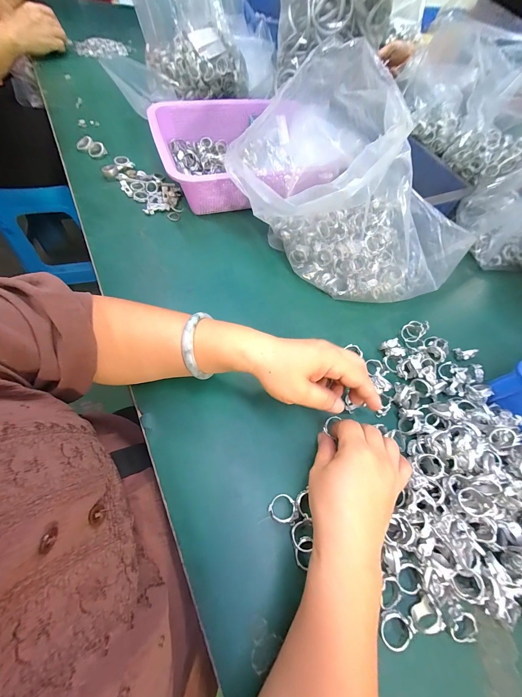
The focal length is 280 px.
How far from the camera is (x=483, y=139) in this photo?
18.46 inches

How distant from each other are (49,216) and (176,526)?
1513 millimetres

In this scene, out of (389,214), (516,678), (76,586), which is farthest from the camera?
(389,214)

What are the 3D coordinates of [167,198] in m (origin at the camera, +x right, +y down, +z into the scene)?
(-0.156, -0.252, 0.463)

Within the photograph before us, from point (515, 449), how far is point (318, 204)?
0.340 meters

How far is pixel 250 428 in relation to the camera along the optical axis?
0.313 m

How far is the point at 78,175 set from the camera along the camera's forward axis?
1.538 ft

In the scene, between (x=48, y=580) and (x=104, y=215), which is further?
(x=104, y=215)

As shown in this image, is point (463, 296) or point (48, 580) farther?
point (463, 296)

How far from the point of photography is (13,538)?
142 mm

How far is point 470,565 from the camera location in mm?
249

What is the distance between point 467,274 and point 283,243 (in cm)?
33.1

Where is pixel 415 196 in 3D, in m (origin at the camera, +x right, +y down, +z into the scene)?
(0.219, -0.215, 0.392)

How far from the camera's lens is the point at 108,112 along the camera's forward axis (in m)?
0.579

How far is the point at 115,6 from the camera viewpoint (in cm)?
84.2

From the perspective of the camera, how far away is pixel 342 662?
0.169 m

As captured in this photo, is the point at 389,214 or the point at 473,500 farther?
the point at 389,214

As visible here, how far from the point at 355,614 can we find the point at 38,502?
0.698 ft

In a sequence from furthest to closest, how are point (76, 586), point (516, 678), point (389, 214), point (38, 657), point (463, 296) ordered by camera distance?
point (463, 296) > point (389, 214) > point (516, 678) > point (76, 586) > point (38, 657)

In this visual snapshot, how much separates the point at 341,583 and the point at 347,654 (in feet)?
0.112

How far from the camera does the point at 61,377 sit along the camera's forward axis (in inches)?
9.49

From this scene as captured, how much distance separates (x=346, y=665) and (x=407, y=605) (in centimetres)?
11.9

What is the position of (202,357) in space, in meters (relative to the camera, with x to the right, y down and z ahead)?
(-0.055, 0.008, 0.261)
